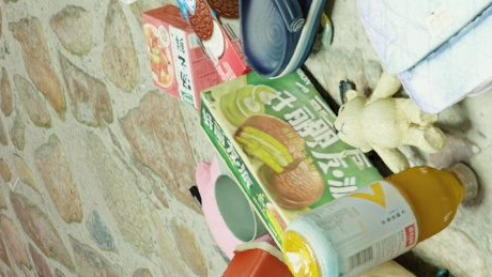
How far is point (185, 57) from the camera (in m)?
1.215
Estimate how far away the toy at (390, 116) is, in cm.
90.7
